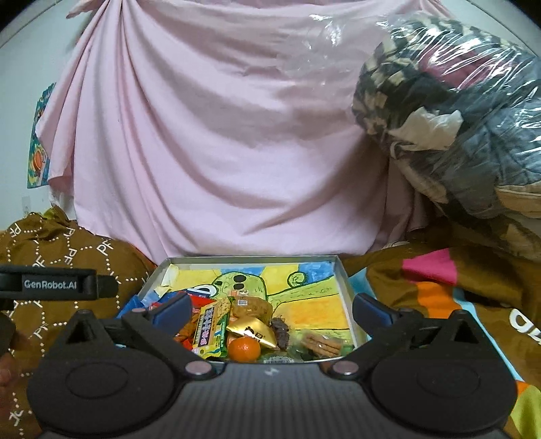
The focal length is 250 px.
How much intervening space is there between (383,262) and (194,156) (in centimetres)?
42.7

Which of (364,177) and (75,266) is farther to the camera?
(364,177)

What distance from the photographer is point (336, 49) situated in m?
0.37

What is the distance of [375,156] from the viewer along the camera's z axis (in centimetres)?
53.0

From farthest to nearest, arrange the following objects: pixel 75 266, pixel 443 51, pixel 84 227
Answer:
pixel 84 227 > pixel 75 266 > pixel 443 51

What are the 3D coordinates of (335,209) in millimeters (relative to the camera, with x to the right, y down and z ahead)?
(135, -55, 528)

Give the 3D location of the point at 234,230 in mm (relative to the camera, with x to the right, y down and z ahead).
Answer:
(-77, -9, 502)

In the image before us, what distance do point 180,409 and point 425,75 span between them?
0.40 meters

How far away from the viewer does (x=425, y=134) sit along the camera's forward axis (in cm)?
28.9

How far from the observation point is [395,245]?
1.503ft

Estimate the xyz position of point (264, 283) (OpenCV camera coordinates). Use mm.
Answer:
(-15, 88, 455)

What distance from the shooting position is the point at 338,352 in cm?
25.8

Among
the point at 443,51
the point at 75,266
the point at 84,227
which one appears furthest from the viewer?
the point at 84,227

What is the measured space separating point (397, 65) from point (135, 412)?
41.3cm

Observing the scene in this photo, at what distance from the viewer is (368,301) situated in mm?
108

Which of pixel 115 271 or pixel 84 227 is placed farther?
pixel 84 227

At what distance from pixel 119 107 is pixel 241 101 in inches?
11.66

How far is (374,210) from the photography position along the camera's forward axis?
1.728 ft

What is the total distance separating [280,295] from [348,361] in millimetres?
374

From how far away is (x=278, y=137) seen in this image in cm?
51.8

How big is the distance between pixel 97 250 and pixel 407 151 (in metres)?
0.56

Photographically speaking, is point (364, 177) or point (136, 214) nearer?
point (136, 214)

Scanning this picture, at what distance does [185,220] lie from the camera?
19.50 inches
